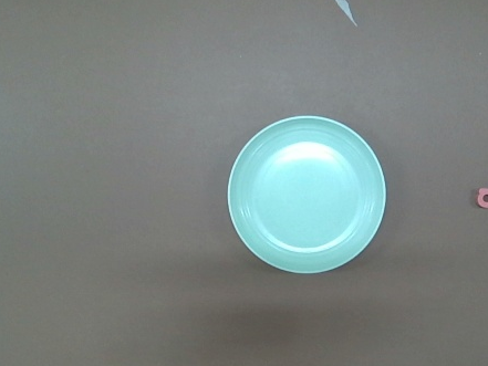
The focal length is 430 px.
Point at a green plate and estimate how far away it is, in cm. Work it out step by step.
Location: (305, 196)
Endpoints: (227, 195), (385, 195)
Span in pixels = 385 - 227 = 158 px
Physical span: about 19.8 cm
Depth = focal length * physical span / span in pixels = 430 * 19.8 / 158 = 53.9 cm
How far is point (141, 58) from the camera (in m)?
0.55
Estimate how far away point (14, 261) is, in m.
0.58
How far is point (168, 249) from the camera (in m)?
0.57
